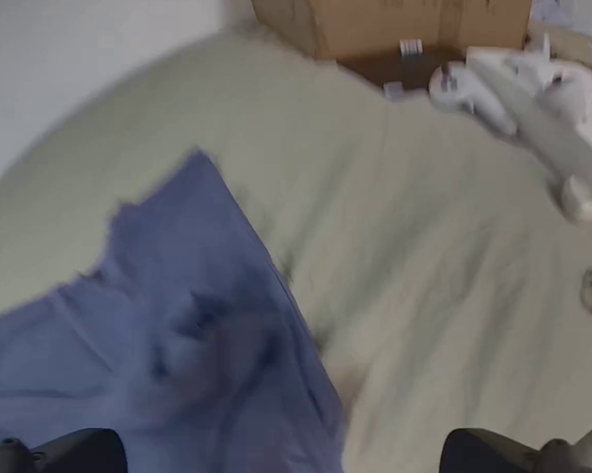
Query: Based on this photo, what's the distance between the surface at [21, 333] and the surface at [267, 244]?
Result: approx. 14.0 inches
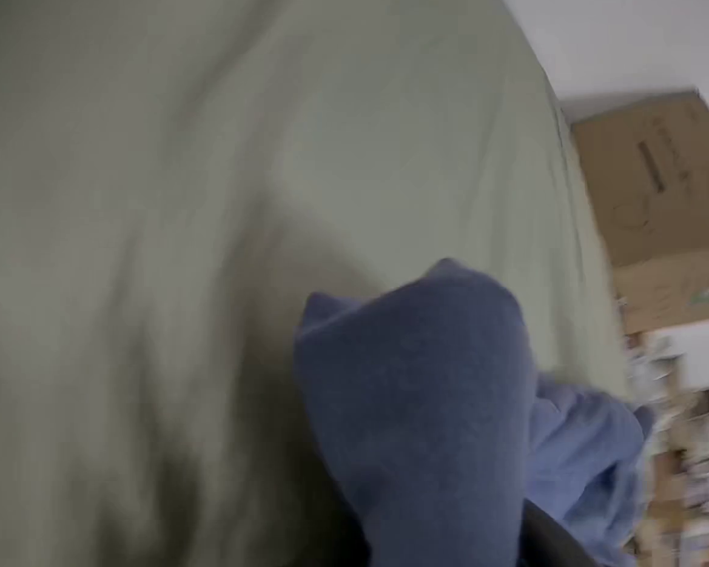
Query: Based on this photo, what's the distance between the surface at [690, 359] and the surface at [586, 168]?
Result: approx. 95.5 inches
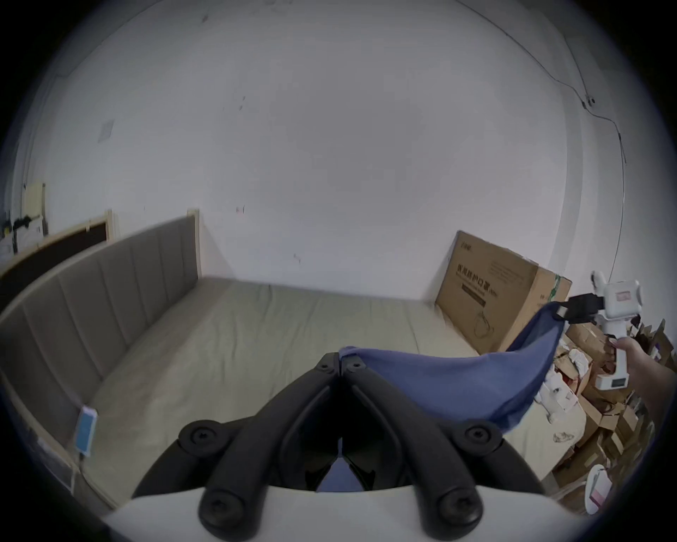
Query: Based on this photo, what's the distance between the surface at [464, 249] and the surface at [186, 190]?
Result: approx. 64.4 inches
